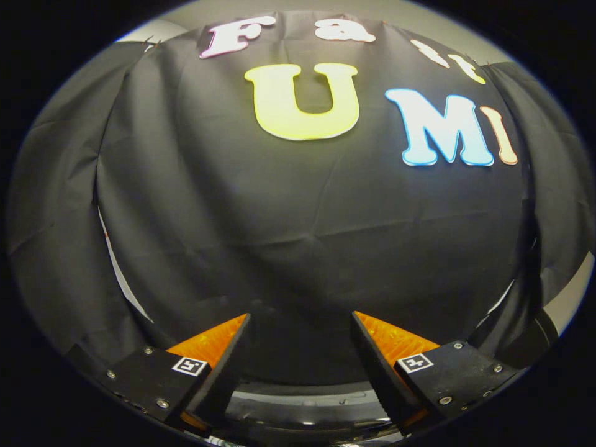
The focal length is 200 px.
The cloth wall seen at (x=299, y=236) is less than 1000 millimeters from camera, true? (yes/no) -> yes
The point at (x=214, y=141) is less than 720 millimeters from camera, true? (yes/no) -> yes
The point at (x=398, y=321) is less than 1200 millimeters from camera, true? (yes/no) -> yes
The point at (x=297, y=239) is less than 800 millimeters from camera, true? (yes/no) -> yes
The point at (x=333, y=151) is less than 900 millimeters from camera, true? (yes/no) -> yes
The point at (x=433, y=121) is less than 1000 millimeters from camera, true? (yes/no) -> yes
